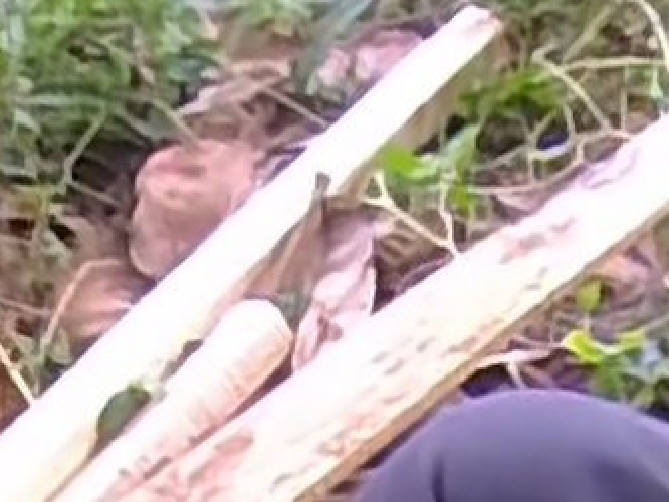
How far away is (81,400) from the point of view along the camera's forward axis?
789mm

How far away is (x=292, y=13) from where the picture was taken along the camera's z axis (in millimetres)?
1058

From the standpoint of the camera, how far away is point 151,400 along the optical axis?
0.781 meters

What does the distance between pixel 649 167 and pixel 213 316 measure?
0.767 ft

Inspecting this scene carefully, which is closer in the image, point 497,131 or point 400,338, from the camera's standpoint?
point 400,338

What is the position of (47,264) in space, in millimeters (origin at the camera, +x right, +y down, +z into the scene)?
(-153, 6, 846)

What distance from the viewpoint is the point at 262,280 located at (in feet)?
2.867

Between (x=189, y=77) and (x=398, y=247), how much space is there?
0.215 metres

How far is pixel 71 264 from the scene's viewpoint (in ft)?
2.809

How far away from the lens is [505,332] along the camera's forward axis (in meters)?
0.757

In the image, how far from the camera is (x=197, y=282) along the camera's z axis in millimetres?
856

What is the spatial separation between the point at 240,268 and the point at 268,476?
8.00 inches

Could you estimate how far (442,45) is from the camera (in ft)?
3.511

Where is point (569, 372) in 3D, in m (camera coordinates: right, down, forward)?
(0.108, 0.057, 0.751)

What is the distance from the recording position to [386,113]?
1126 millimetres

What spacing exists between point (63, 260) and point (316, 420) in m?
0.205

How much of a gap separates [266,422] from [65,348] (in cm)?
16.7

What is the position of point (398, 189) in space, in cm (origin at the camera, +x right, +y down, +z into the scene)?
(3.3, -3.2, 86.1)

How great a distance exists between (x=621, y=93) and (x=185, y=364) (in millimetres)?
304

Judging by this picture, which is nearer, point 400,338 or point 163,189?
point 400,338
